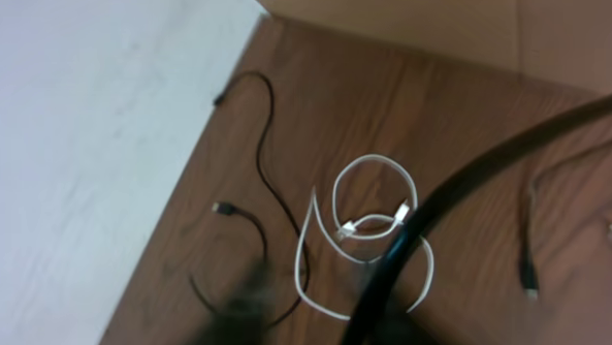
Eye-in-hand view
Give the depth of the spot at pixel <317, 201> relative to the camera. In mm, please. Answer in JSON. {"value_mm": 440}
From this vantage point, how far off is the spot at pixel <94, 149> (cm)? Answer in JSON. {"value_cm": 47.9}
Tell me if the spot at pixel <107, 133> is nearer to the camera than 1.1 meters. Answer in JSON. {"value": true}
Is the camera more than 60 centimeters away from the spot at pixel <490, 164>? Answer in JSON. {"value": false}
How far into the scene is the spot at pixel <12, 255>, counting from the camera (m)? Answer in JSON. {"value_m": 0.463}
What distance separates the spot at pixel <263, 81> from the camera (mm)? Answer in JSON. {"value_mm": 545}
